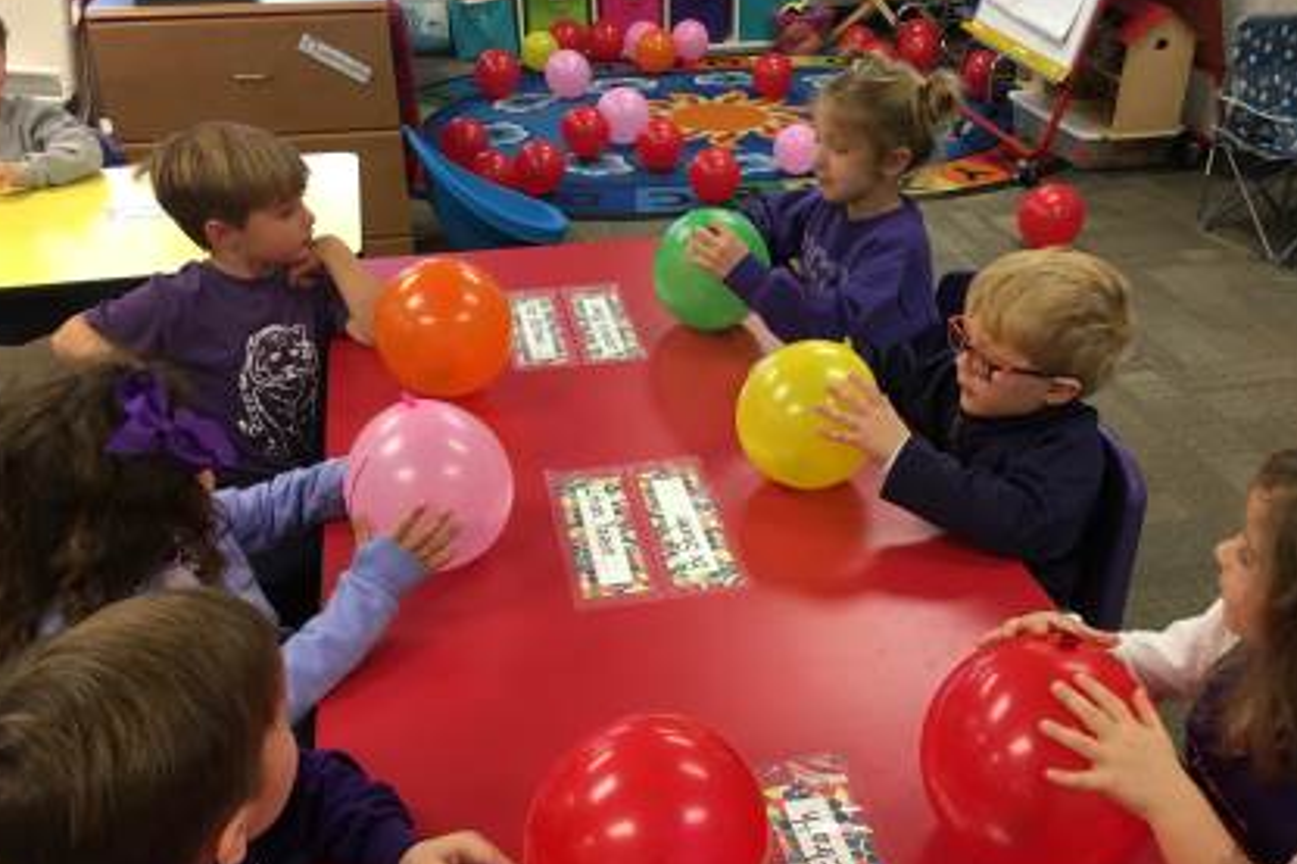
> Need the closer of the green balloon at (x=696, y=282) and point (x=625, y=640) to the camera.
point (x=625, y=640)
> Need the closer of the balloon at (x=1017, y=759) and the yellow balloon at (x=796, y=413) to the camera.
balloon
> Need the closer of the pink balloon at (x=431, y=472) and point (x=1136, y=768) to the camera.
point (x=1136, y=768)
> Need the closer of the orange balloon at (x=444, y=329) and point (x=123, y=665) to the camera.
point (x=123, y=665)
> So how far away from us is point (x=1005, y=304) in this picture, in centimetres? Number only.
218.8
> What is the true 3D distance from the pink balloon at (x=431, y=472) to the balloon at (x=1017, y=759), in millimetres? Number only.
748
